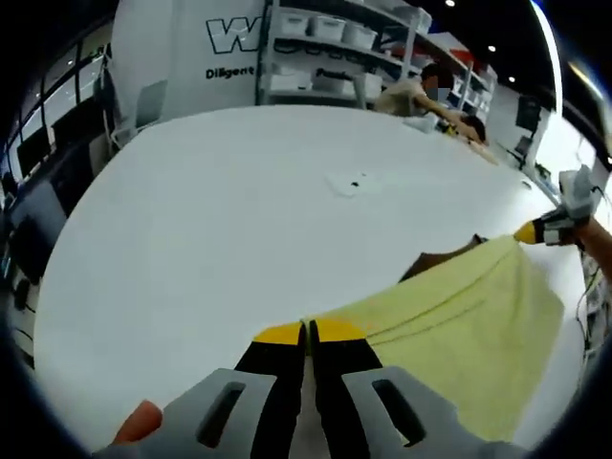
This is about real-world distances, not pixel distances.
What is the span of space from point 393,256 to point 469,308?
0.088 meters

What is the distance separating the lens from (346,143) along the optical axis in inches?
15.10

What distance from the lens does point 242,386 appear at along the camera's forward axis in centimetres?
5.0

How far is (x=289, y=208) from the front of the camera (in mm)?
212

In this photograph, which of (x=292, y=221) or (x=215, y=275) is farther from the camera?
(x=292, y=221)

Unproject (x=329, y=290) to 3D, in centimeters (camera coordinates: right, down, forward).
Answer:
(1.4, 4.6, 14.8)

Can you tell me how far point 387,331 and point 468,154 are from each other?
32.85 inches

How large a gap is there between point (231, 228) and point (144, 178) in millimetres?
218

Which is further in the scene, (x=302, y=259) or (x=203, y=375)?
(x=302, y=259)

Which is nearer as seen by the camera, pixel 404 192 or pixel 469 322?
pixel 469 322

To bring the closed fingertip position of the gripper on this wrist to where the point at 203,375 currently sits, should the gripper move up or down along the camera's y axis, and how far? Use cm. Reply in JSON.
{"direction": "down", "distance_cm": 4.2}

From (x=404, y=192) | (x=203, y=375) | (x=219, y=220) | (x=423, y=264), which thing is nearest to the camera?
(x=203, y=375)

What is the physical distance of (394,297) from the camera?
0.130 metres

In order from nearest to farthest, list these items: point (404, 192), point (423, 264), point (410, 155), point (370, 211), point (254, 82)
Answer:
point (423, 264), point (370, 211), point (404, 192), point (410, 155), point (254, 82)

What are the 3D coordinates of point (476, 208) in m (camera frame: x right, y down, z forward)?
(0.295, -0.035, 0.271)

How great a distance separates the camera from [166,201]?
0.669ft

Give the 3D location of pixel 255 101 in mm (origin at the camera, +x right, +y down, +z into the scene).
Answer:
(-624, -1439, 1929)

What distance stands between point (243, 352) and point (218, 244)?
3.84 inches

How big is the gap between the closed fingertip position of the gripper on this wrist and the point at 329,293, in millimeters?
27

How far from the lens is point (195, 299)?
127 mm

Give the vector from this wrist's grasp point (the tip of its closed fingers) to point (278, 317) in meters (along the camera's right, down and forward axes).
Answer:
(-0.019, 0.010, 0.004)

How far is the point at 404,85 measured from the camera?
0.949 metres

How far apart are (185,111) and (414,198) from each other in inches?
94.11

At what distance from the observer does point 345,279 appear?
15.5 cm

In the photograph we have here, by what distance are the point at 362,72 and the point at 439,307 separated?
2962 millimetres

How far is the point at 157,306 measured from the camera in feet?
0.379

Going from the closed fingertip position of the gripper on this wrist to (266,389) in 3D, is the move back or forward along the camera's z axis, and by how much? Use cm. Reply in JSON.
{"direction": "back", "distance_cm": 7.6}
